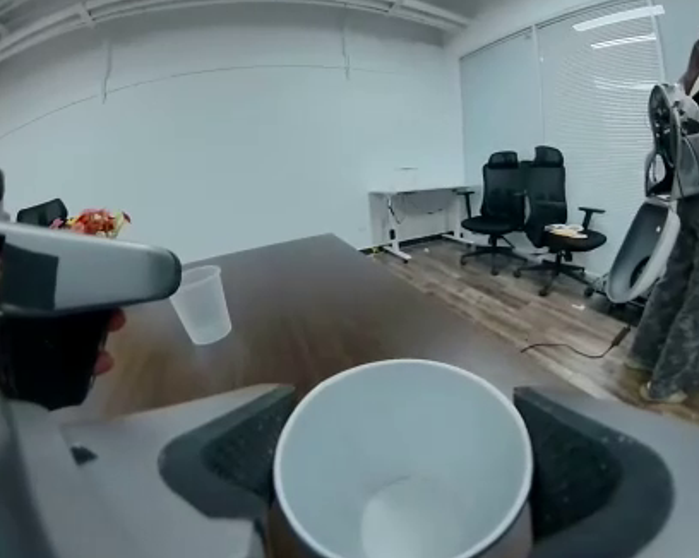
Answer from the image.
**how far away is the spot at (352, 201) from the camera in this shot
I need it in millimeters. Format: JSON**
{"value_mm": 2774}

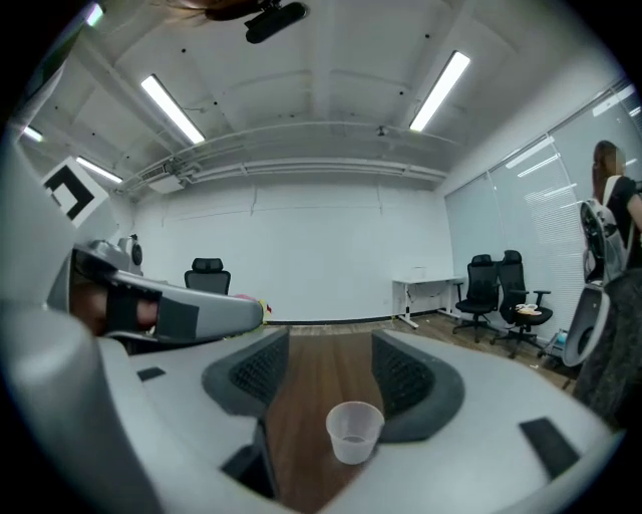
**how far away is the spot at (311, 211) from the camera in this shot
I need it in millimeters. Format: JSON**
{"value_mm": 2668}

